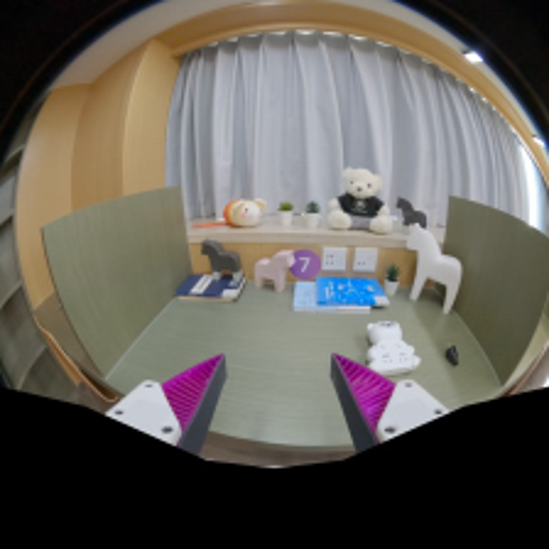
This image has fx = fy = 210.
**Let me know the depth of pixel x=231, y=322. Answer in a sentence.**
By my estimate, pixel x=231, y=322 is 23.9 inches from the camera.

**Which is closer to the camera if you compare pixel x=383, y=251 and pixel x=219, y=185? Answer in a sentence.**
Of pixel x=383, y=251 and pixel x=219, y=185, the lower depth value goes to pixel x=383, y=251.

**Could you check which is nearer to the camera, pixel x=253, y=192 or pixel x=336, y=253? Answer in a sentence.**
When pixel x=253, y=192 and pixel x=336, y=253 are compared by distance to the camera, the closer is pixel x=336, y=253.

